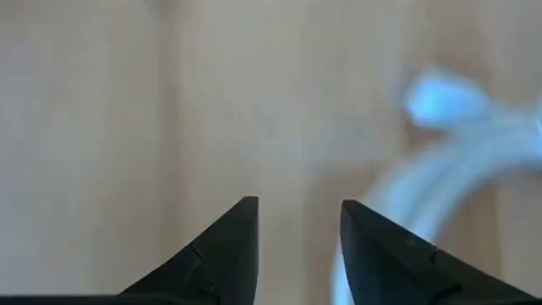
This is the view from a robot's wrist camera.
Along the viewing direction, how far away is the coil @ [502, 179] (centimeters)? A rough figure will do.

The coil @ [502, 179] has a depth from the camera of 18 centimeters.

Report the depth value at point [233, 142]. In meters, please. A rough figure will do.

The camera is separated from point [233, 142] by 0.17 meters.

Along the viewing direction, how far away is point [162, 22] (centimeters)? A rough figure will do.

The estimated depth of point [162, 22] from the camera is 17 centimeters.

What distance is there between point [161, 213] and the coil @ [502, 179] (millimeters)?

The direct distance between point [161, 213] and the coil @ [502, 179] works out to 154 millimeters.

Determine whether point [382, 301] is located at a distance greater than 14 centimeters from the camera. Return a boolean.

false

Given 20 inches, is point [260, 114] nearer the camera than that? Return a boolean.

true

